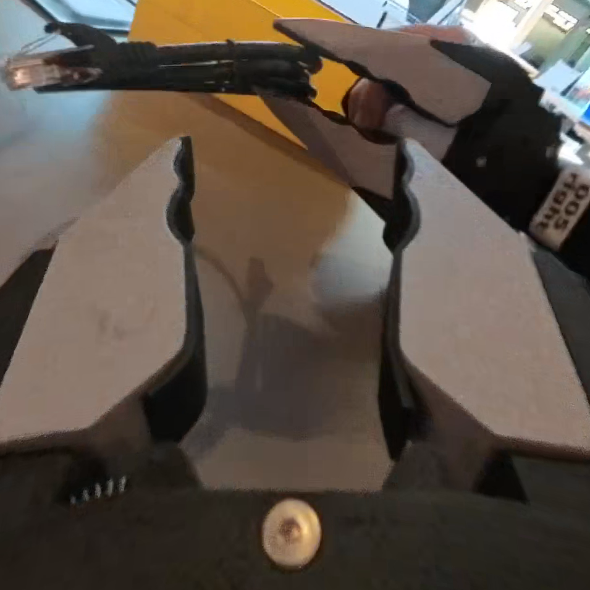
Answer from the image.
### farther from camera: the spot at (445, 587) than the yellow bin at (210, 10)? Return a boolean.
False

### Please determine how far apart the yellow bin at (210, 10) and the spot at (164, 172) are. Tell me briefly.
About 14.5 in, straight-line.

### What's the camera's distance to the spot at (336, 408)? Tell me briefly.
10.7 in, roughly.

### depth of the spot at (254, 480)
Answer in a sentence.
It's about 8.7 in away.

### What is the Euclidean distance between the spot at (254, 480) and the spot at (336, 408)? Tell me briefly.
Roughly 2.5 in in a straight line.

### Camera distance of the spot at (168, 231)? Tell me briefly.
Approximately 3.8 in.

